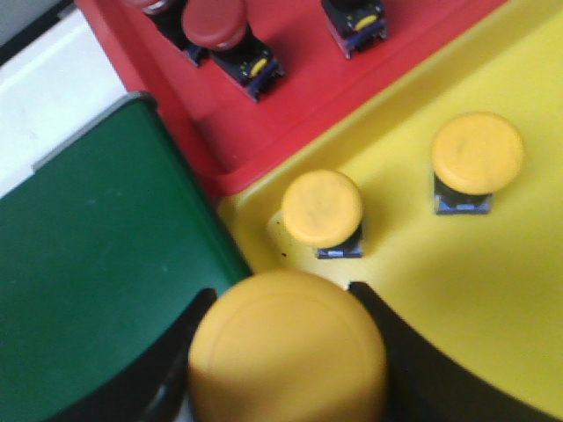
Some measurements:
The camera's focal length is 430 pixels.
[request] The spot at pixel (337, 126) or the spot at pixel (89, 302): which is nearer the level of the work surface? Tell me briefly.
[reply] The spot at pixel (337, 126) is lower.
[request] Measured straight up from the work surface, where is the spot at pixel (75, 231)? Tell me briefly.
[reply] It's 2.6 inches up.
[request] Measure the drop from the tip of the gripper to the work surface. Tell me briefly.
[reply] The tips are 5.9 inches up.
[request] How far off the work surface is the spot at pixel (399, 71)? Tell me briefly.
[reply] It's 1.0 inches up.
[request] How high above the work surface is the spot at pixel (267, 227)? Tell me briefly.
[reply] It's 0.0 inches up.
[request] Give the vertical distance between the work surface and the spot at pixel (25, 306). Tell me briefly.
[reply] It's 2.6 inches up.
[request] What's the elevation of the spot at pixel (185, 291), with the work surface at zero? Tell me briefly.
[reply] It's 2.6 inches up.
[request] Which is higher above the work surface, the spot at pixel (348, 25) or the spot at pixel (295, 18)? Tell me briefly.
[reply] It's the spot at pixel (348, 25).
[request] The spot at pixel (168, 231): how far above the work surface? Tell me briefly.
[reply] It's 2.6 inches up.
